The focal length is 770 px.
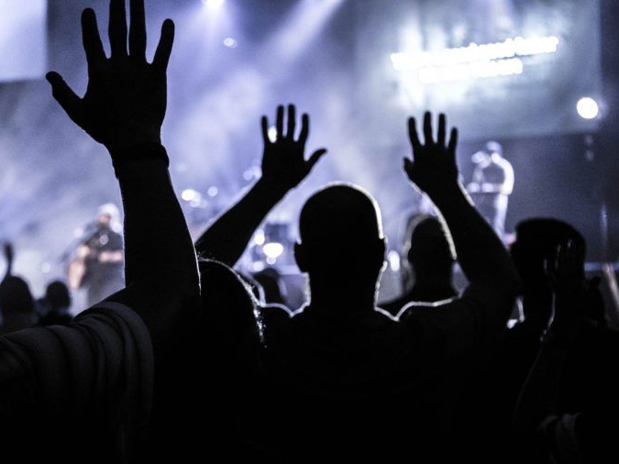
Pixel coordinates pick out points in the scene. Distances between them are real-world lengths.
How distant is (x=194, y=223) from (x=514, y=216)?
6040 millimetres

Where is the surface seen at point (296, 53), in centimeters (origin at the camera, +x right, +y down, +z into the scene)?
(-26, -360, 1559)

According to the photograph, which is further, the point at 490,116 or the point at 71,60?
the point at 490,116

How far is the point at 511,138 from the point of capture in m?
14.7

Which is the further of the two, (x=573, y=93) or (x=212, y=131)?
(x=212, y=131)

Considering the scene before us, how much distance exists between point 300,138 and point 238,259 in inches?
21.4

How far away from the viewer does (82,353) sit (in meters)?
0.96

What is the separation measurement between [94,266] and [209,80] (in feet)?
21.2

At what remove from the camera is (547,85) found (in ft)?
45.9

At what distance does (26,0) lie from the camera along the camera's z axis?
10.4m

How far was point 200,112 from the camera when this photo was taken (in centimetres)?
1640

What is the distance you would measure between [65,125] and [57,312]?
10.6 meters

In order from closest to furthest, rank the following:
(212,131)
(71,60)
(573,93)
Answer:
(71,60)
(573,93)
(212,131)

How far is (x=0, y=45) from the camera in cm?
1037

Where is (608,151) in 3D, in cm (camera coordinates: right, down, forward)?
(479, -129, 1254)

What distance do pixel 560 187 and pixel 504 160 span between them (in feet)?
3.86

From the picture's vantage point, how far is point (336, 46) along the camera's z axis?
15.4 metres

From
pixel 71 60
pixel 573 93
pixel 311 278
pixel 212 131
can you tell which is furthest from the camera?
pixel 212 131

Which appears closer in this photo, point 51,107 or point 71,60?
point 71,60

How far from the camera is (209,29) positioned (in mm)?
15038

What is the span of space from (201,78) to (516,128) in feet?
20.9

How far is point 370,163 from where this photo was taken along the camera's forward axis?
15.7 meters

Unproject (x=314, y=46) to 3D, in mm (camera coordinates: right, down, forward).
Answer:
(90, -3709, 15435)
